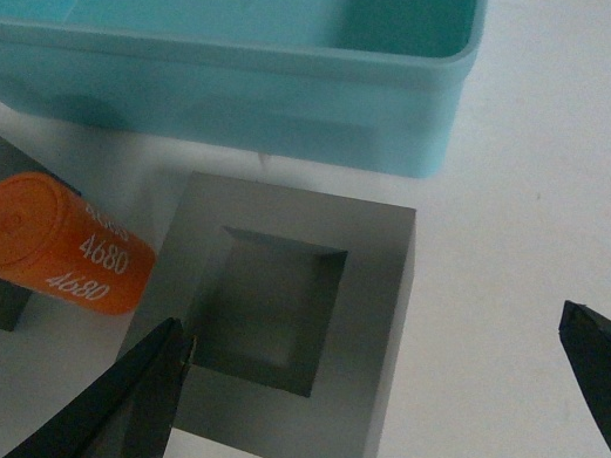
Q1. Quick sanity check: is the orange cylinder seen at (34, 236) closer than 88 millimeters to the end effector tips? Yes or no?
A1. No.

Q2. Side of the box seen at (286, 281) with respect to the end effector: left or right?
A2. Left.

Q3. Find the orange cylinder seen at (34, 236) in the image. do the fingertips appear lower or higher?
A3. Lower.

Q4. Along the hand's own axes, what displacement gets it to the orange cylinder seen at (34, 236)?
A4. Left by 12.2 centimeters; down by 3.1 centimeters; forward by 8.3 centimeters.

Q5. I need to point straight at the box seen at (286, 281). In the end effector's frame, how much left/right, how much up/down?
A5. Left by 1.8 centimeters; down by 3.5 centimeters.

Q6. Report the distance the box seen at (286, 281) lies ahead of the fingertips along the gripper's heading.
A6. About 6.0 centimeters.

